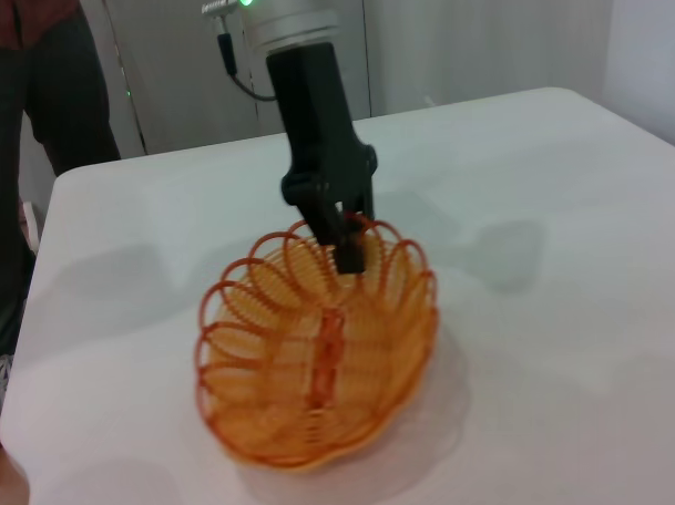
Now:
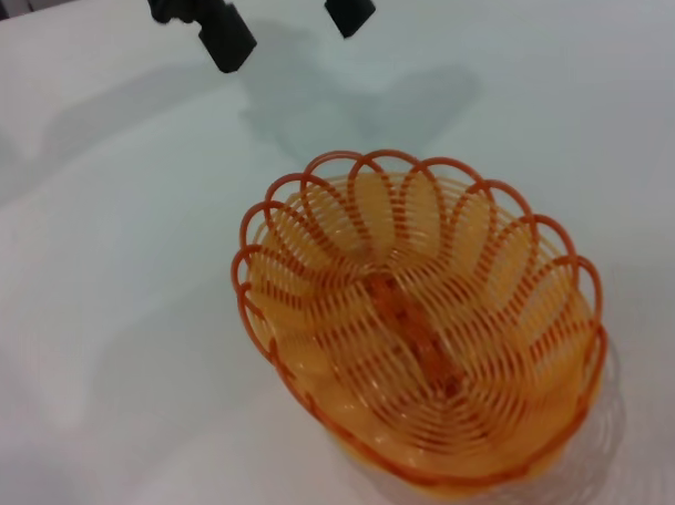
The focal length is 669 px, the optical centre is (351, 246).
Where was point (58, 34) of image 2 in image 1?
[193, 173]
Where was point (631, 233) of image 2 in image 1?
out of view
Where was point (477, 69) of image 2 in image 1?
[568, 242]
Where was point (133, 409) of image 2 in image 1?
out of view
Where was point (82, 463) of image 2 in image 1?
out of view
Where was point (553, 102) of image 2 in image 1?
[642, 282]
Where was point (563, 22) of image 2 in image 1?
[650, 208]
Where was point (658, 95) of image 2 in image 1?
out of view
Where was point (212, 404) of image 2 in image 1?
out of view
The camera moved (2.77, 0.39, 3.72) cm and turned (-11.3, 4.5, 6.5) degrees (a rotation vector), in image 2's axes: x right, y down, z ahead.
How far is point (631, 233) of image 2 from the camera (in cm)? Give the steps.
In image 1: out of view, so can't triangulate
Depth ≈ 33.2 cm
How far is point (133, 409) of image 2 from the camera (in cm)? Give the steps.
In image 1: out of view, so can't triangulate
Depth ≈ 28.1 cm
